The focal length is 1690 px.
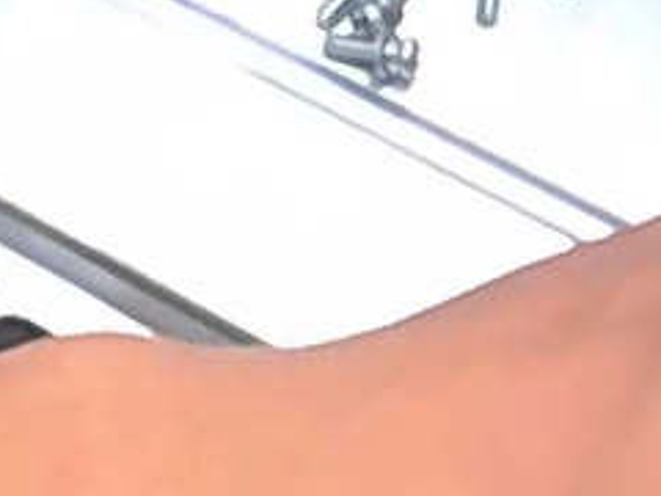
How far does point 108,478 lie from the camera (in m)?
0.195

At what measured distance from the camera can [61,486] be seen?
0.194m

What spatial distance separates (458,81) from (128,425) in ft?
0.381

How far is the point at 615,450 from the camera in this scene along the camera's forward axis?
18.3cm

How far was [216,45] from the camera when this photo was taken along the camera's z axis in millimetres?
291

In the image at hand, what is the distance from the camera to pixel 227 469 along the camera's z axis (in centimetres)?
19.5

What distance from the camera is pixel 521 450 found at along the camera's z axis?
0.186 meters

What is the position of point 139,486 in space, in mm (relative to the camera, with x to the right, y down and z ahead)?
(-22, 27, 194)

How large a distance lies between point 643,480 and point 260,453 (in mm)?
44

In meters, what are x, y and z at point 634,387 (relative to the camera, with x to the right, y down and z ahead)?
(0.033, 0.015, 0.187)

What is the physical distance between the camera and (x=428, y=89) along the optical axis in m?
0.291

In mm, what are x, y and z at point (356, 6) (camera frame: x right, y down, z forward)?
(5, -42, 292)

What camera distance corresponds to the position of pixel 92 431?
0.199 meters

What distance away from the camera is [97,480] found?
0.195 meters

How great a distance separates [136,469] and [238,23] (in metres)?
0.117
